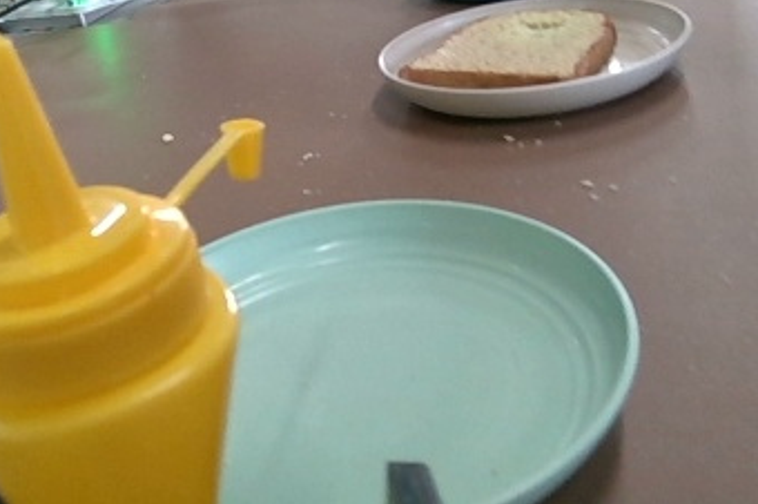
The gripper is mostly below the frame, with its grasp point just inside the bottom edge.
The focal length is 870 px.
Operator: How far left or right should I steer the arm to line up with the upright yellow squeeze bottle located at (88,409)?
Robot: Left 14mm
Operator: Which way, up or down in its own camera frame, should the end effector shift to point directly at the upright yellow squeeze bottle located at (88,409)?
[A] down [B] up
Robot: [B]
